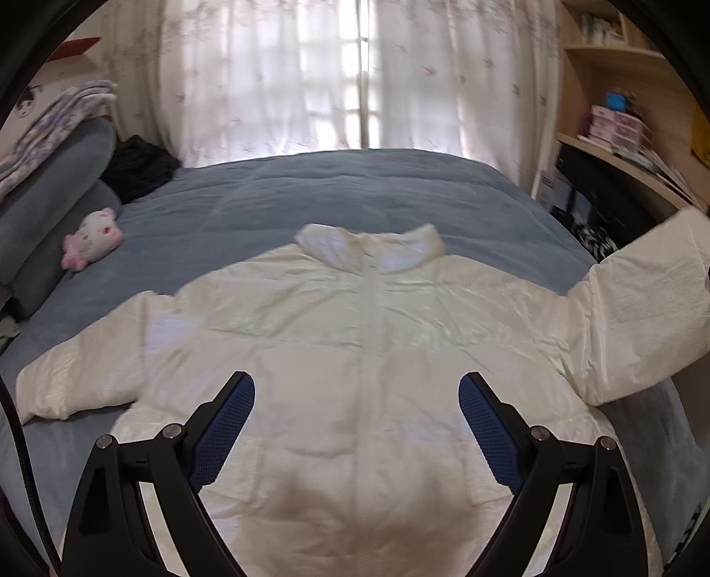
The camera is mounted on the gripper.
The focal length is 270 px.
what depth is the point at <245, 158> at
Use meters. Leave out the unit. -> 1.189
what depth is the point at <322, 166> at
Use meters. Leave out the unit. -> 0.908
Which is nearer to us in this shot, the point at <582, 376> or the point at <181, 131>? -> point at <582, 376>
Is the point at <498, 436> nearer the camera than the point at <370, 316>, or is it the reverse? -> point at <498, 436>
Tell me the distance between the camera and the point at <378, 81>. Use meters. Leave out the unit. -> 0.925
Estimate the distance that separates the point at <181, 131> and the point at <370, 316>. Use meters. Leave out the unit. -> 1.471
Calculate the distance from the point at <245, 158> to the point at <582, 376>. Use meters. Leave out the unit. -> 1.497
